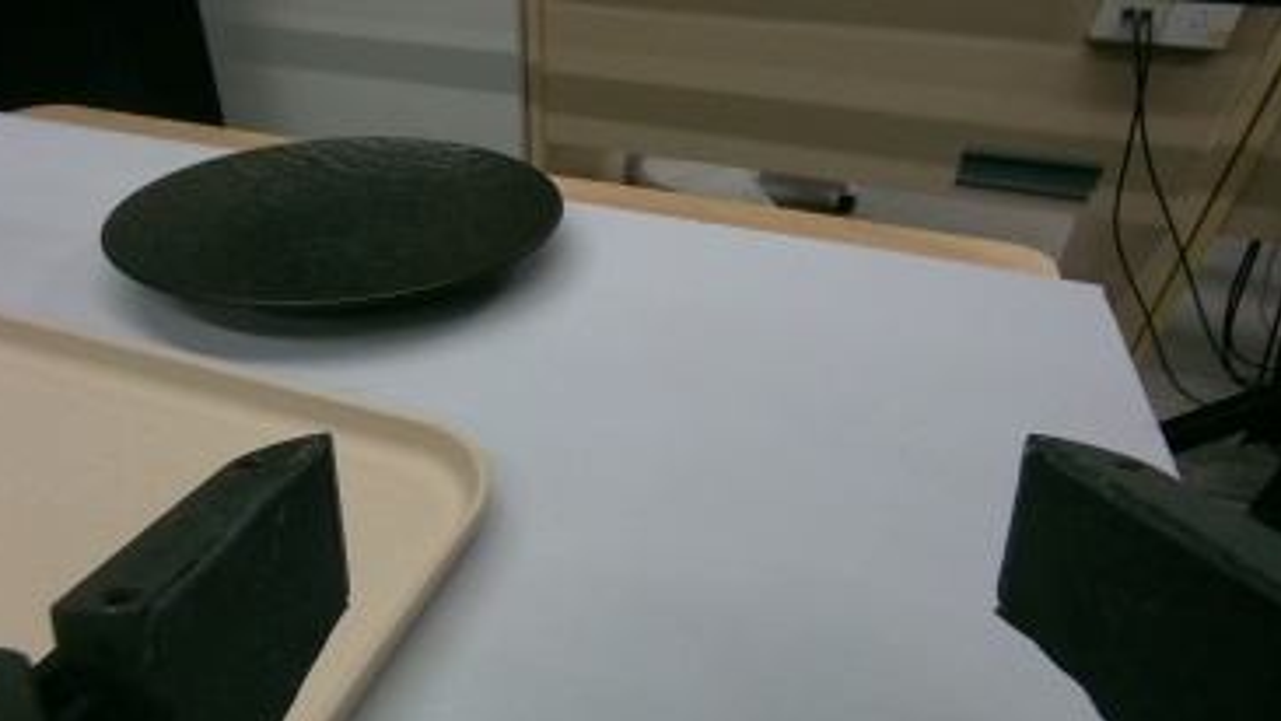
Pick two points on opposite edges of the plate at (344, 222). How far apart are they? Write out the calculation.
Actual size ≈ 20.4 cm
Opposite edges: (102, 243), (563, 204)
Size in the image = sqrt((563 - 102)^2 + (243 - 204)^2) = 463 px
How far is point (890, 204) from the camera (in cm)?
165.7
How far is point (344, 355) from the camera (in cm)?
30.0
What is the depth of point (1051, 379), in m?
0.300
